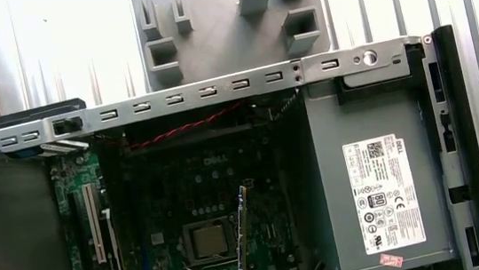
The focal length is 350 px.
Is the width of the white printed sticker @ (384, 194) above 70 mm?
Nope
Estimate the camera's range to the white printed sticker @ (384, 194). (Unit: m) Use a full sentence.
Measured from the camera, the white printed sticker @ (384, 194) is 0.241 m away.
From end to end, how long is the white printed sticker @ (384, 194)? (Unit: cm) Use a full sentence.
From one end to the other, the white printed sticker @ (384, 194) is roughly 7.7 cm.
